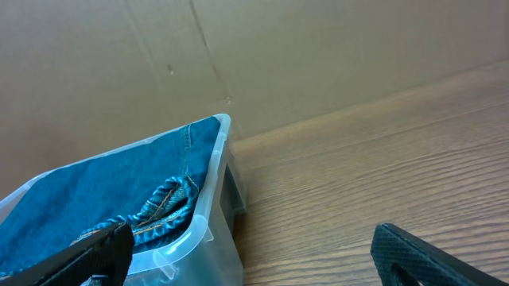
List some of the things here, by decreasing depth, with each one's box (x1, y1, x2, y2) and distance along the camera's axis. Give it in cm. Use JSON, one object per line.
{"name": "blue denim jeans", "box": [0, 117, 220, 277], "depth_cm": 32.3}
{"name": "clear plastic bin", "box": [0, 114, 247, 286], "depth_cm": 20.9}

